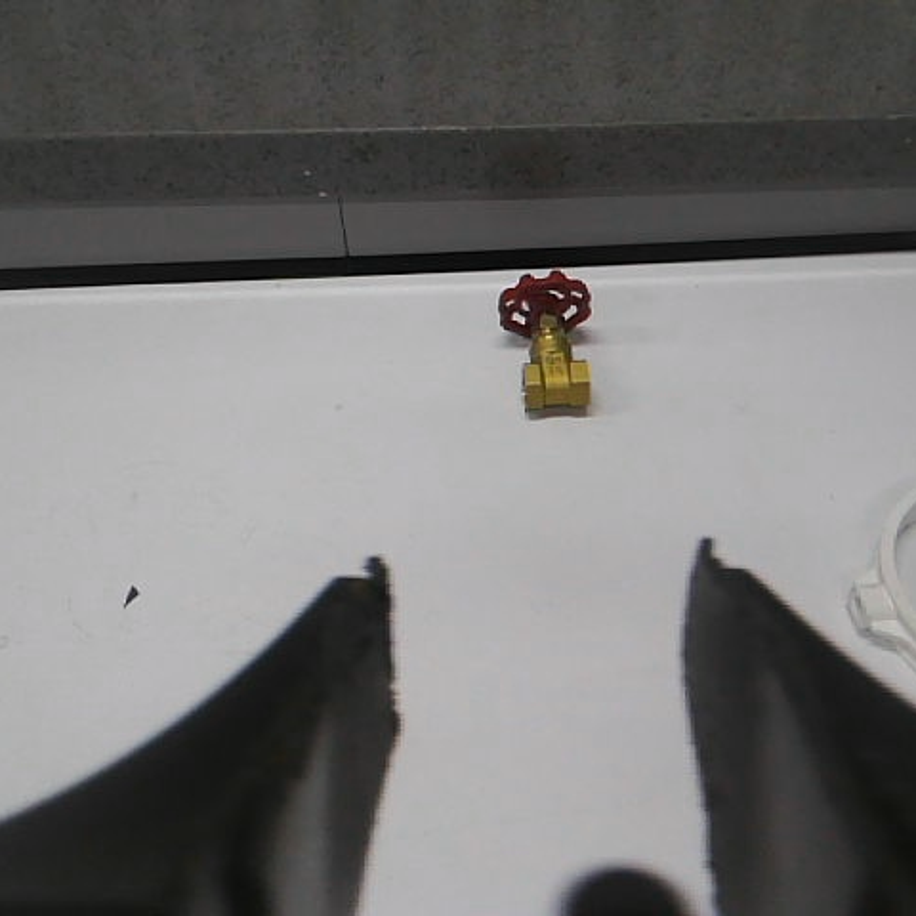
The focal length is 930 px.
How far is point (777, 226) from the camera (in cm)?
59.4
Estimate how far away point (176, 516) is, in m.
0.439
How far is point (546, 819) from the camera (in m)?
0.337
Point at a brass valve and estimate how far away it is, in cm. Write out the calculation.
Position in the image: (541, 310)
Edge pixels: (543, 279), (549, 407)
Size in the image = √((549 - 543)² + (407 - 279)²) = 128 px
Physical size ≈ 7.2 cm
Depth = focal length × physical size / size in the image = 930 × 7.2 / 128 = 52.3 cm
